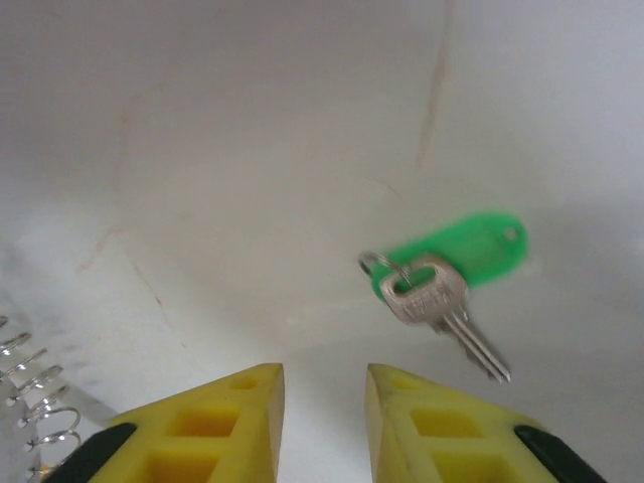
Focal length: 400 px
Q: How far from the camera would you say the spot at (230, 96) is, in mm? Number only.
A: 124
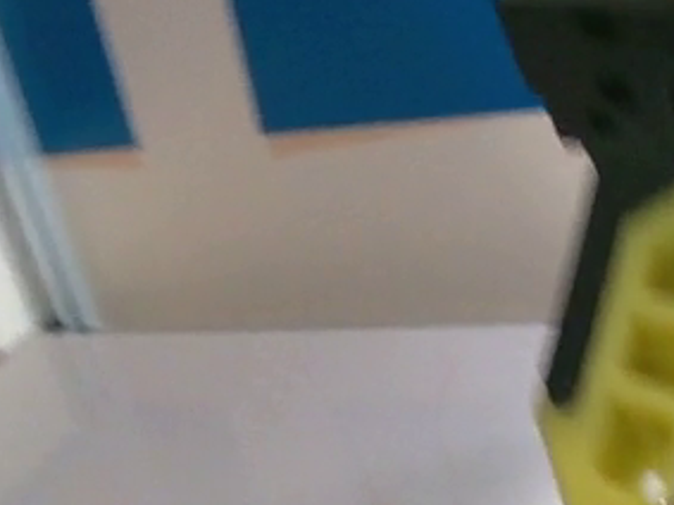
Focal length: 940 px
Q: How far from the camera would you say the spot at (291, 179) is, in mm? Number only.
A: 764
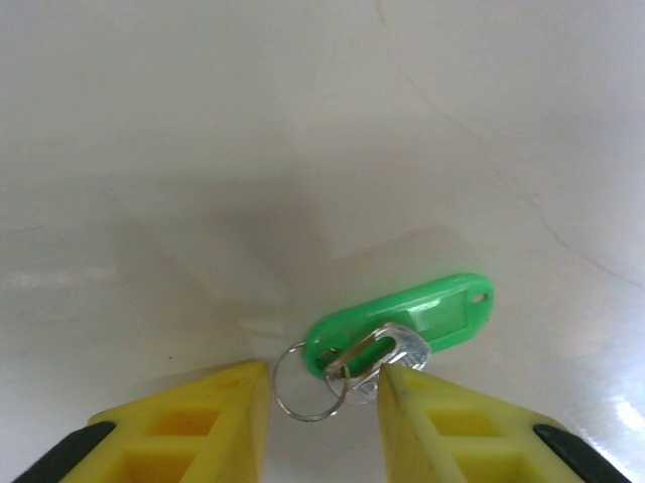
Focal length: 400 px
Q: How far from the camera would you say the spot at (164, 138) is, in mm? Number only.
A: 69
